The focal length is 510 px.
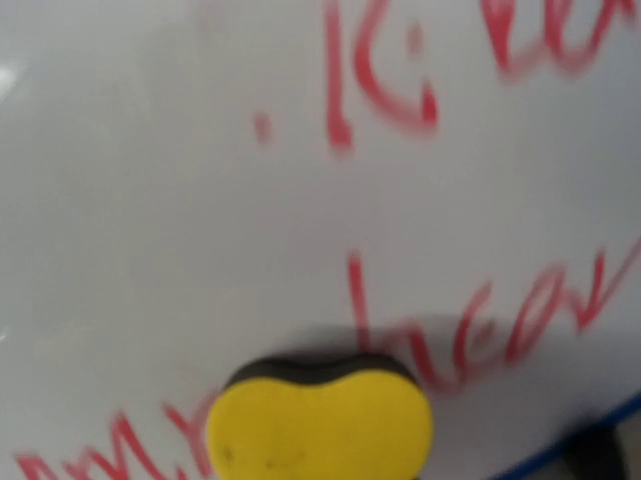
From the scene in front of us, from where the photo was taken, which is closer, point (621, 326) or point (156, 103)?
point (156, 103)

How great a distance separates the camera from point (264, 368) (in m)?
0.088

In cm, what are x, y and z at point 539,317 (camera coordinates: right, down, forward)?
(4.6, 1.6, 9.9)

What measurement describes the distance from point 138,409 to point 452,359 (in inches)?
2.52

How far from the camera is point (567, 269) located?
96mm

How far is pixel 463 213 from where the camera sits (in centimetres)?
9.0

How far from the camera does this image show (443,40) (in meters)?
0.080

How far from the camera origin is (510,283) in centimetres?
9.6

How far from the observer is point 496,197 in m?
0.090

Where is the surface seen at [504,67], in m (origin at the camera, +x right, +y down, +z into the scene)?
(0.032, -0.030, 0.082)

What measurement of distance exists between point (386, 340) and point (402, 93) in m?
0.046

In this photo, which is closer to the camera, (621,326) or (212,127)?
(212,127)

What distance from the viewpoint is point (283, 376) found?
84 millimetres

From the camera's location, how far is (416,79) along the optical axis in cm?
8.2

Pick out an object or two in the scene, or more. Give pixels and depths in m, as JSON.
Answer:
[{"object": "yellow sponge", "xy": [321, 421], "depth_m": 0.079}]

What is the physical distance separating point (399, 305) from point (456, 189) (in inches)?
0.95
